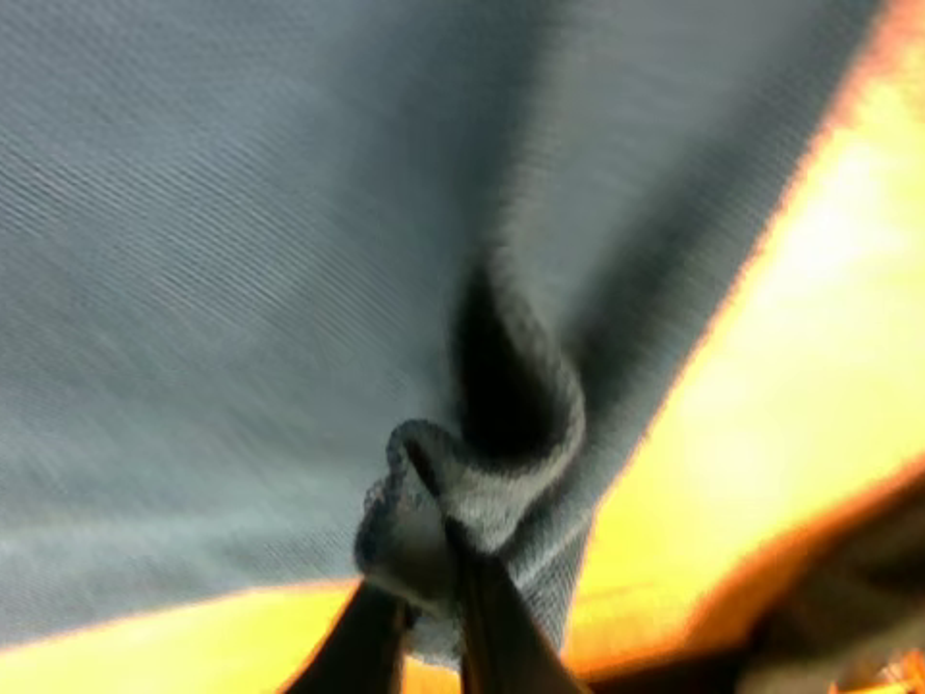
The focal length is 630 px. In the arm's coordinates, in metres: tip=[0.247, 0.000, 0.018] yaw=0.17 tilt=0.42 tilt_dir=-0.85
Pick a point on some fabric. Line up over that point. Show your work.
Fabric: at (230, 232)
Where the gripper would land: (396, 426)
Gap right in the image ≈ -0.020 m
Gap up in the image ≈ 0.045 m
Image right, in the arm's axes = (cos(yaw), sin(yaw)) = (cos(0.17), sin(0.17)) = (0.986, 0.169)
Image up, in the arm's axes = (-sin(yaw), cos(yaw)) = (-0.169, 0.986)
Move = gap right · image right + gap up · image up = -0.020 · (0.986, 0.169) + 0.045 · (-0.169, 0.986) = (-0.027, 0.041) m
Target = tip + move = (0.247, 0.000) + (-0.027, 0.041) = (0.220, 0.041) m
Distance to move = √((-0.027)² + 0.041²) = 0.049 m
Already lined up (within 0.02 m)? 0.049 ≥ 0.02, so no
